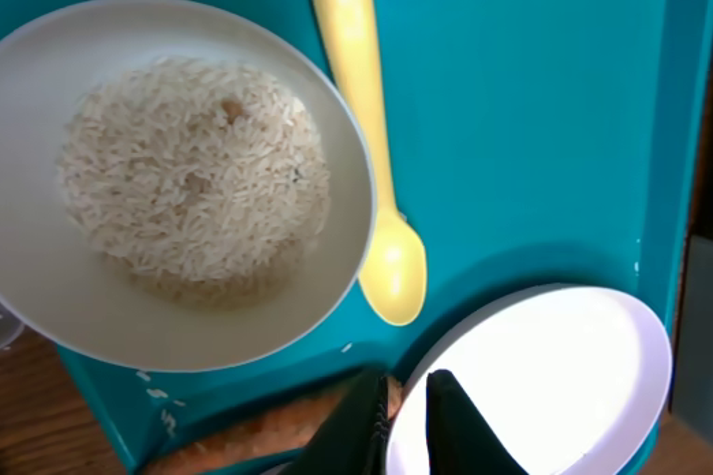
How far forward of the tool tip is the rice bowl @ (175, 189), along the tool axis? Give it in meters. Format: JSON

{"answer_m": 0.083}

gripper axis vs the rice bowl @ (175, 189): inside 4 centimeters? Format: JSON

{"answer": false}

